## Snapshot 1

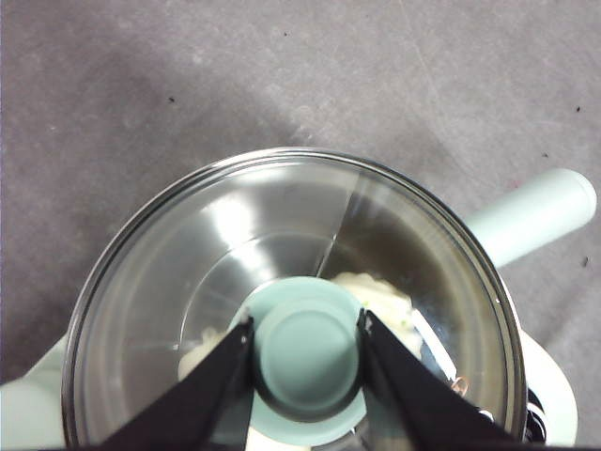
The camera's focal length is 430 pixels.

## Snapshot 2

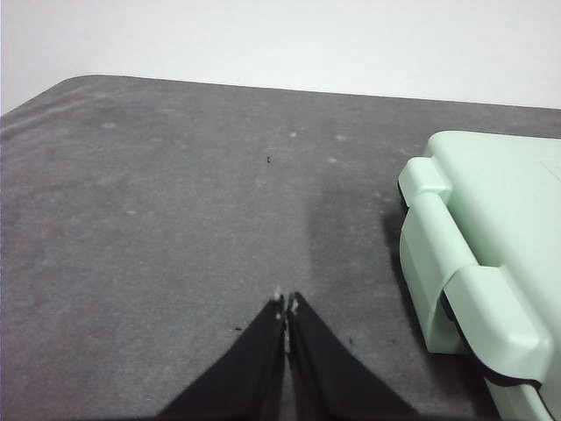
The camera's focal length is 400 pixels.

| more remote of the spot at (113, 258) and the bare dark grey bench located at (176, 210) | the bare dark grey bench located at (176, 210) |
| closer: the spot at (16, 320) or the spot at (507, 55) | the spot at (16, 320) |
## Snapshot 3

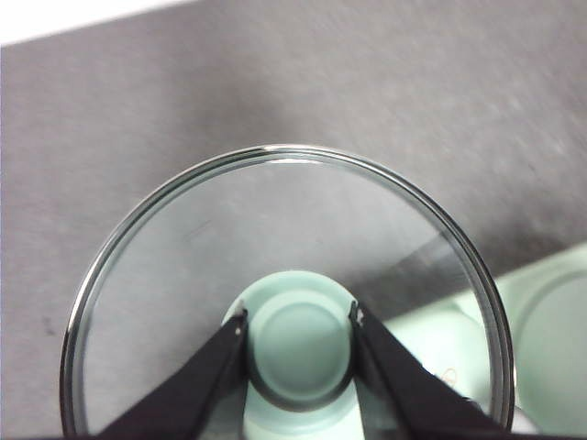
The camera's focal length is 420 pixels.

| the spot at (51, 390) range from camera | 32.5cm |
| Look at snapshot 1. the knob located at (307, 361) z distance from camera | 10.5cm |
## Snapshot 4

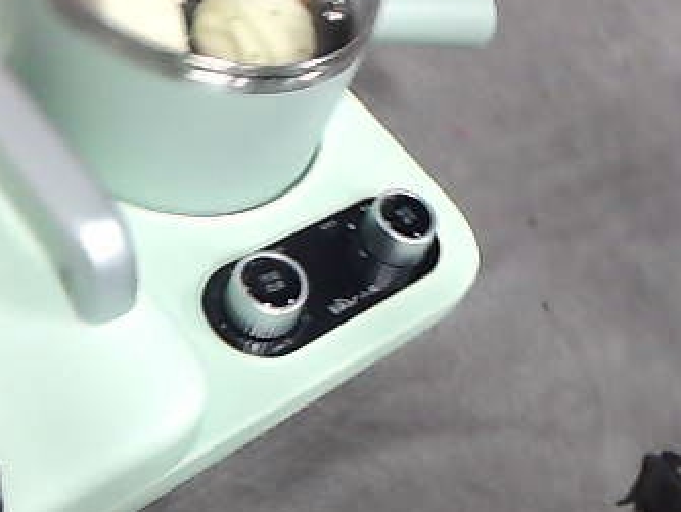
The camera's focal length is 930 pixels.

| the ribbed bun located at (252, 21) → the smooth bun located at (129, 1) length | 5.1cm |
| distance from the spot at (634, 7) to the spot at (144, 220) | 52.0cm |
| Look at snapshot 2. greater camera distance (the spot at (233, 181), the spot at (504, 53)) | the spot at (504, 53) |
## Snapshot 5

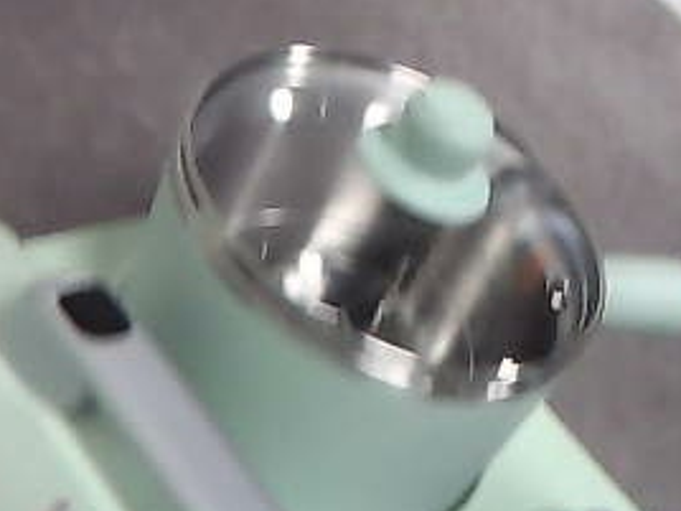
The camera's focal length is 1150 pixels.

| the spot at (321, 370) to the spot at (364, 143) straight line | 8.2cm |
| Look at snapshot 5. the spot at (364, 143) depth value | 38.2cm |
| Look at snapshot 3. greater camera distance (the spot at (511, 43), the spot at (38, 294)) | the spot at (511, 43) |
